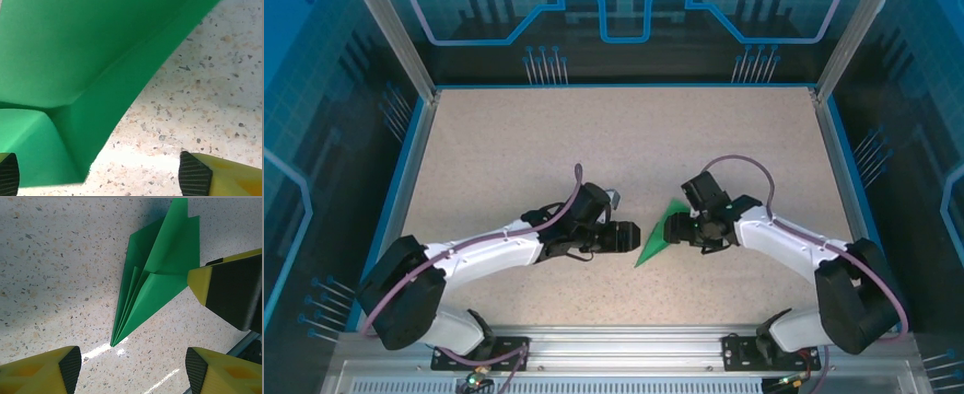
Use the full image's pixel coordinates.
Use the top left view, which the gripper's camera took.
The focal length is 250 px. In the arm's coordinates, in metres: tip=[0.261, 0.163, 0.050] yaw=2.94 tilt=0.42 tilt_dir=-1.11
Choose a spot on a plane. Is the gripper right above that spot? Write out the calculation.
Plane: at (82, 39)
Spot straight below the gripper: (121, 125)
Offset right in the image ≈ -0.018 m
Offset up in the image ≈ 0.047 m
Image right, in the arm's axes = (cos(yaw), sin(yaw)) = (cos(2.94), sin(2.94)) = (-0.980, 0.200)
Image up, in the arm's axes = (-sin(yaw), cos(yaw)) = (-0.200, -0.980)
Move = offset right * image right + offset up * image up = -0.018 * (-0.980, 0.200) + 0.047 * (-0.200, -0.980) = (0.008, -0.050) m
Goal = tip + move = (0.261, 0.163) + (0.008, -0.050) = (0.269, 0.113) m
Length of the move = sqrt(0.008^2 + (-0.050)^2) = 0.051 m
Lined up (within 0.02 m)? 0.051 >= 0.02, so no
